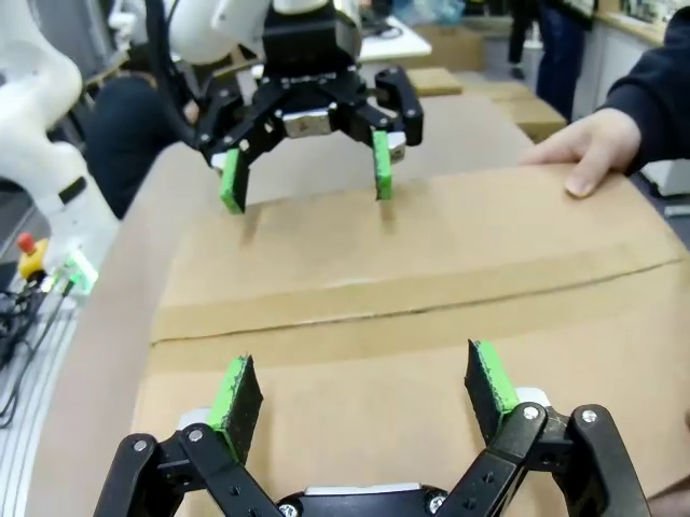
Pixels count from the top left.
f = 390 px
Query: For this image, determine the depth of point (x=56, y=25). In cm, please.
Result: About 277.3 cm.
Query: How far off is point (x=276, y=311) from whoever took this picture? In cm, please.
Result: About 20.6 cm.
Query: Can you tell how much farther the camera is from point (x=486, y=376) than from point (x=433, y=498)? In cm, please.
Result: About 3.6 cm.
Query: Depth estimate for point (x=376, y=60), please. In cm, please.
Result: About 121.9 cm.
Query: Is the camera more than 100 cm away from point (x=543, y=51)?
Result: Yes.
Query: For this image, determine the depth of point (x=502, y=484). In cm, please.
Result: About 7.2 cm.
